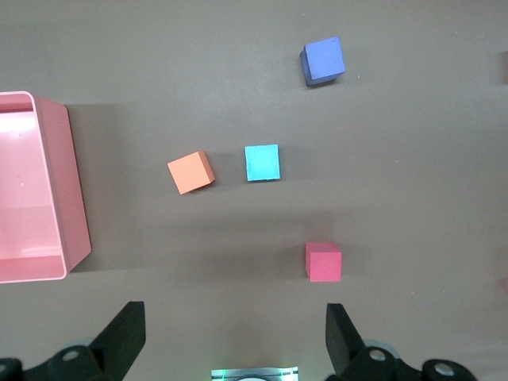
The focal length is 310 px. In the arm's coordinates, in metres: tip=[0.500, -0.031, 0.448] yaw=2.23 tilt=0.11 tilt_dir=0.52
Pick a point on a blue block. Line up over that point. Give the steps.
Blue block: at (262, 158)
Going straight down, the gripper lands at: (254, 179)
Error right in the picture ~ 0.015 m
Error up in the picture ~ 0.047 m
Picture right, in the arm's axes = (cos(yaw), sin(yaw)) = (cos(2.23), sin(2.23)) = (-0.612, 0.790)
Picture up, in the arm's axes = (-sin(yaw), cos(yaw)) = (-0.790, -0.612)
Move = error right * picture right + error up * picture up = 0.015 * (-0.612, 0.790) + 0.047 * (-0.790, -0.612) = (-0.046, -0.017) m
Target = tip + move = (0.500, -0.031) + (-0.046, -0.017) = (0.454, -0.048) m
Distance to move = sqrt((-0.046)**2 + (-0.017)**2) = 0.049 m
Already lined up (within 0.02 m)? 0.049 >= 0.02, so no
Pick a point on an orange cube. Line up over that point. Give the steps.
Orange cube: at (191, 171)
Going straight down, the gripper lands at: (254, 179)
Error right in the picture ~ -0.111 m
Error up in the picture ~ 0.027 m
Picture right, in the arm's axes = (cos(yaw), sin(yaw)) = (cos(2.23), sin(2.23)) = (-0.612, 0.790)
Picture up, in the arm's axes = (-sin(yaw), cos(yaw)) = (-0.790, -0.612)
Move = error right * picture right + error up * picture up = -0.111 * (-0.612, 0.790) + 0.027 * (-0.790, -0.612) = (0.047, -0.104) m
Target = tip + move = (0.500, -0.031) + (0.047, -0.104) = (0.547, -0.135) m
Distance to move = sqrt(0.047**2 + (-0.104)**2) = 0.114 m
Already lined up (within 0.02 m)? 0.114 >= 0.02, so no
